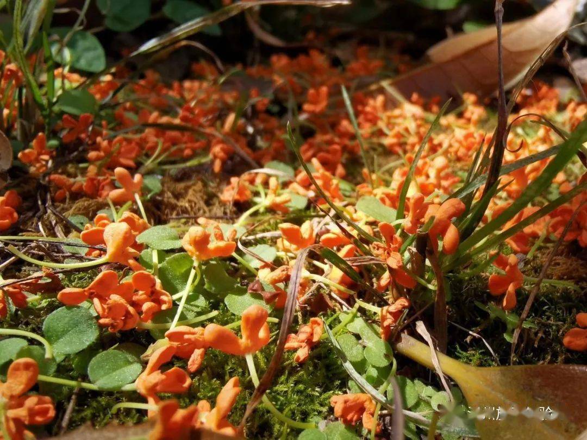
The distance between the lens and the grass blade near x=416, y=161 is 130mm.
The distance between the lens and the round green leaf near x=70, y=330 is 117mm.
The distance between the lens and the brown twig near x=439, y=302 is 121mm.
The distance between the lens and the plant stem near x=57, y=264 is 122mm.
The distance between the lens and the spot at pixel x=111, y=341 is 122mm.
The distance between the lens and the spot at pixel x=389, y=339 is 125mm.
